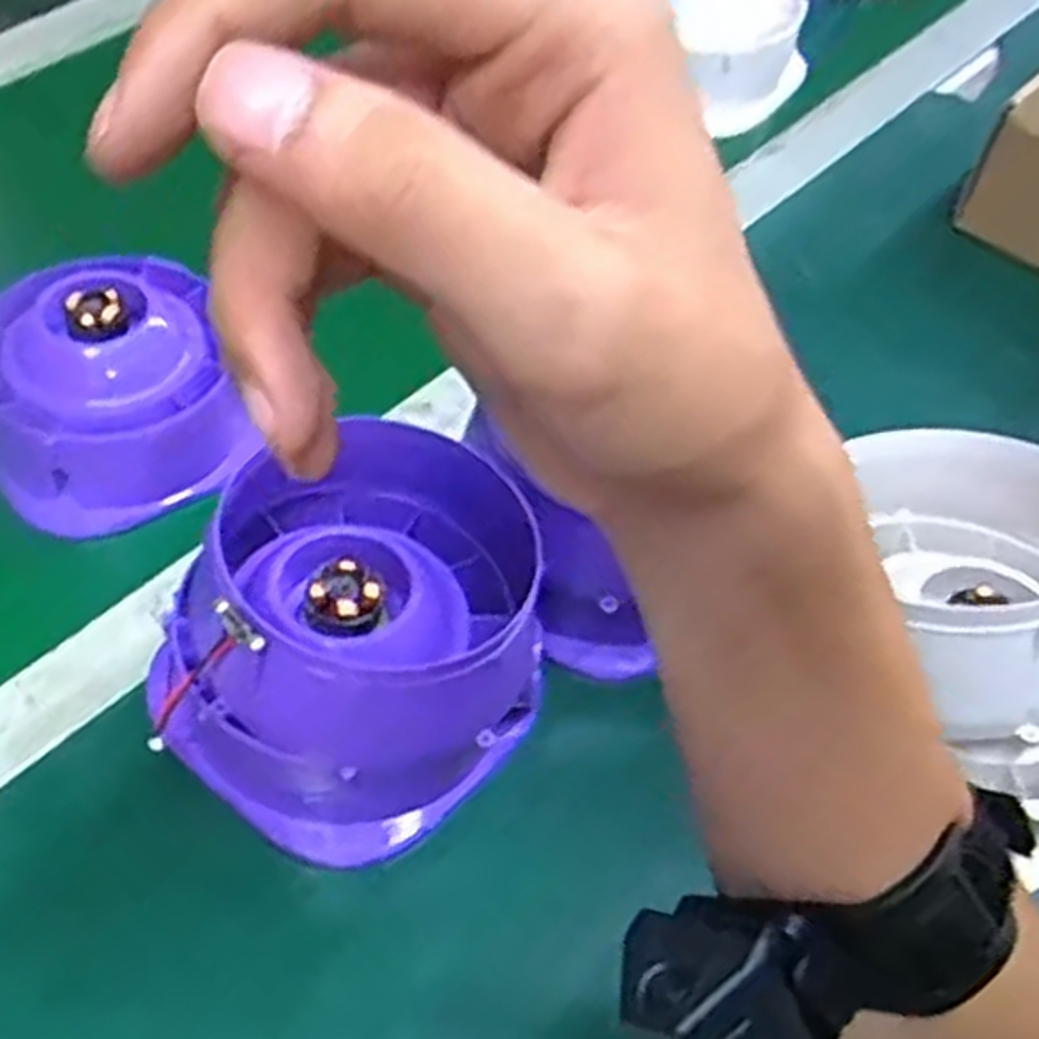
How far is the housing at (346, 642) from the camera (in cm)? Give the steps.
Opposite edges: (343, 419), (343, 870)
Real span: about 16.5 cm
Span in pixels = 870 - 419 = 451 px
Focal length: about 1150 px
Distance = focal length * real span / span in pixels = 1150 * 16.5 / 451 = 42.1 cm
